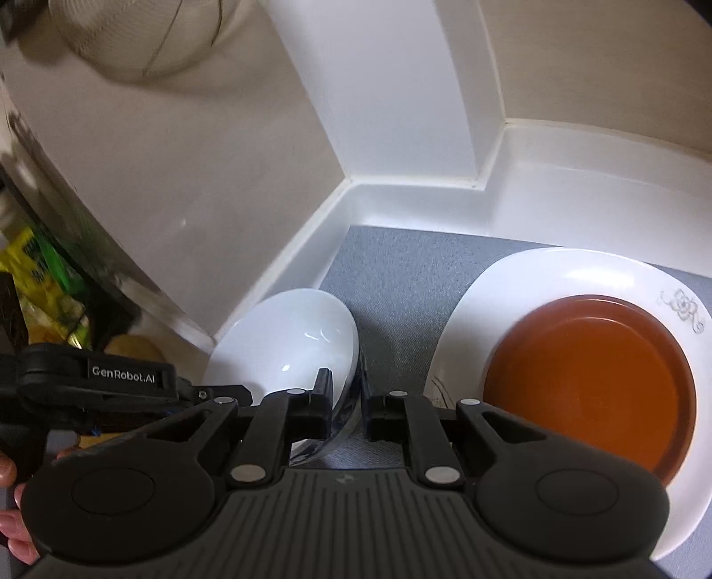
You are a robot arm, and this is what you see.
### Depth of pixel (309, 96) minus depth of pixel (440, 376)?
3.0 inches

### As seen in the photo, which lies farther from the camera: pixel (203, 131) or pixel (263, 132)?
Pixel (263, 132)

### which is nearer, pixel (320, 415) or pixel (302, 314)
Pixel (320, 415)

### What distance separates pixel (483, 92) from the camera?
9.9 inches

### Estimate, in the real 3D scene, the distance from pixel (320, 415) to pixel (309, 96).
11.4 inches

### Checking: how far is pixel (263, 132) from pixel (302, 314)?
6.4 inches

